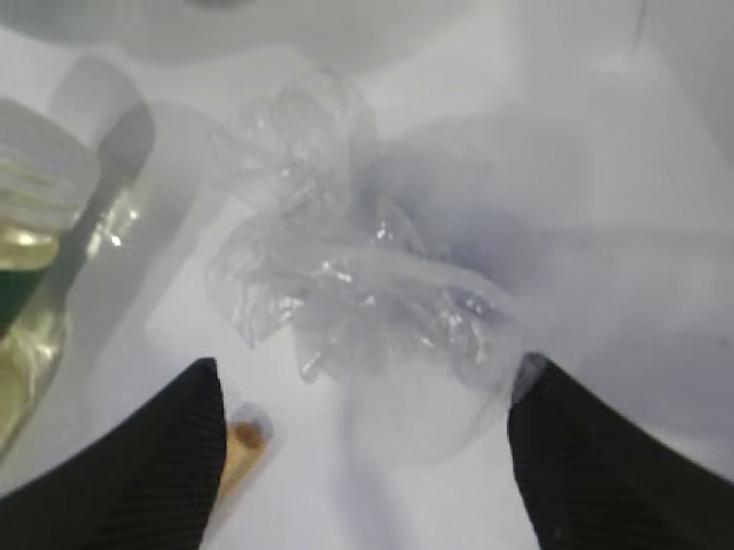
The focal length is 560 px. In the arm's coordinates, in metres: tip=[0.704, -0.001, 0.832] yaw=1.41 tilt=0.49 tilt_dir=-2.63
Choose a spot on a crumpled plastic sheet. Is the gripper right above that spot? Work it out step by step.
Crumpled plastic sheet: at (344, 298)
Where the gripper would land: (400, 340)
Error right in the image ≈ -0.016 m
Error up in the image ≈ 0.012 m
Image right, in the arm's axes = (cos(yaw), sin(yaw)) = (cos(1.41), sin(1.41)) = (0.160, 0.987)
Image up, in the arm's axes = (-sin(yaw), cos(yaw)) = (-0.987, 0.160)
Move = error right · image right + error up · image up = -0.016 · (0.160, 0.987) + 0.012 · (-0.987, 0.160) = (-0.014, -0.014) m
Goal = tip + move = (0.704, -0.001) + (-0.014, -0.014) = (0.690, -0.015) m
Length of the move = √((-0.014)² + (-0.014)²) = 0.01980 m
Lined up (within 0.02 m)? 0.01980 < 0.02, so yes
